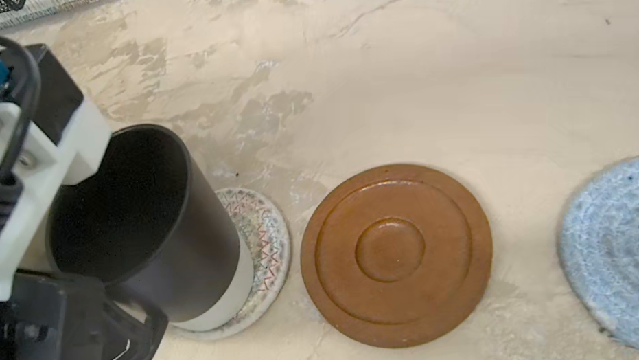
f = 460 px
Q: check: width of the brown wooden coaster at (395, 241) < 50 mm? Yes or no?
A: no
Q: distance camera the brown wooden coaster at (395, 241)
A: The brown wooden coaster at (395, 241) sits about 282 mm away.
